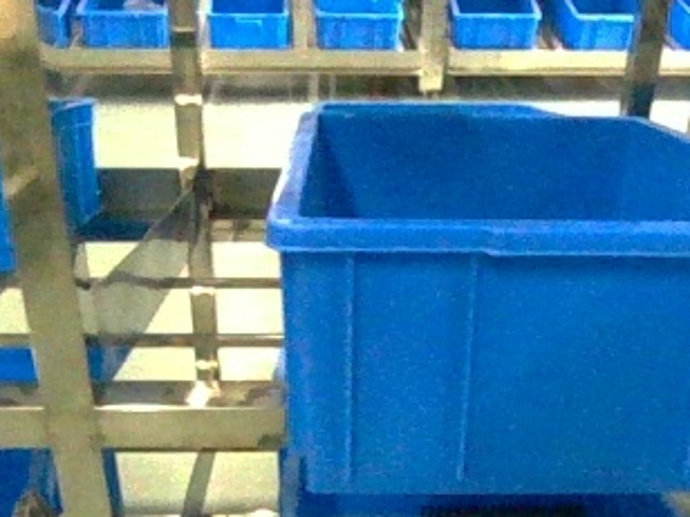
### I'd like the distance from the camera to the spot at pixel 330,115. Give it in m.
about 0.925m

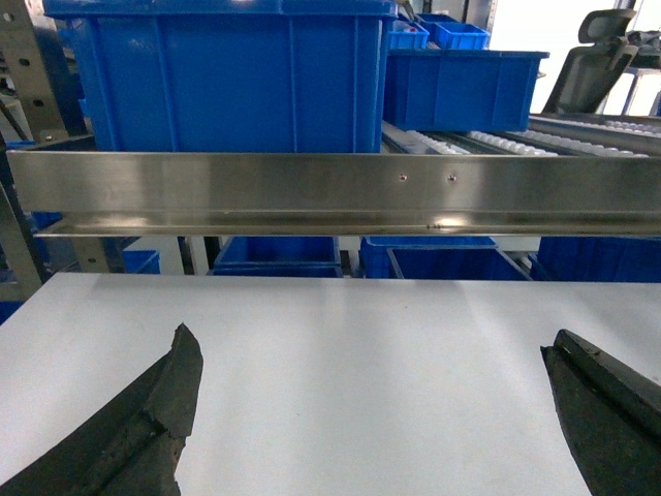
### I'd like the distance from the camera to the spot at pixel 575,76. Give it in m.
about 2.005m

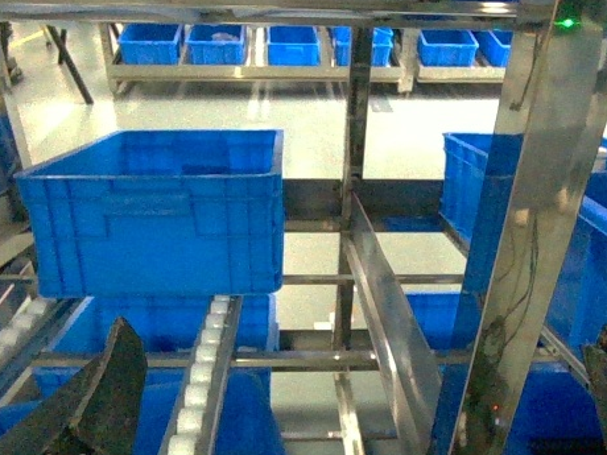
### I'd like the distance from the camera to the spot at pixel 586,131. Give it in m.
about 0.243m

